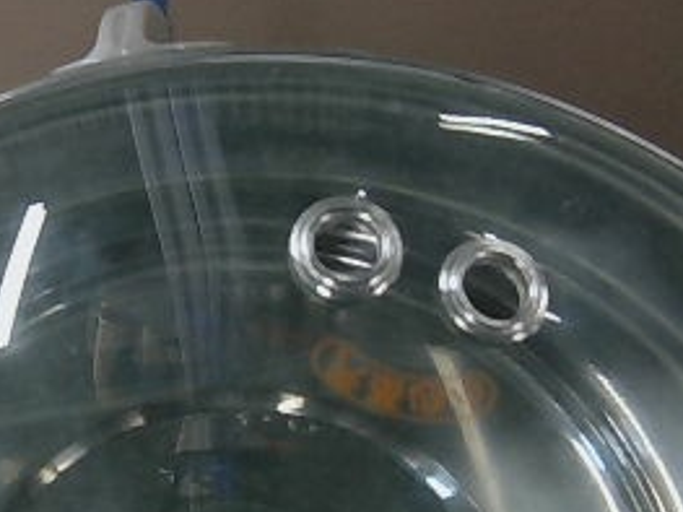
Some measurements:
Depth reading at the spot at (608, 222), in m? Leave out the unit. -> 0.209
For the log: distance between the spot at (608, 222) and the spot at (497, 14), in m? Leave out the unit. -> 0.133
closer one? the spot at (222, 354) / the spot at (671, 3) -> spot at (222, 354)
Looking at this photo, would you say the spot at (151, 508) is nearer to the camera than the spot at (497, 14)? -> yep
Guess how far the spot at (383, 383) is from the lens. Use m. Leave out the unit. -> 0.263
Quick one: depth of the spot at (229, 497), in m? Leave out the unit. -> 0.274
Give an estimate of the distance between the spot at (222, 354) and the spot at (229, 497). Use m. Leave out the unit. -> 0.037
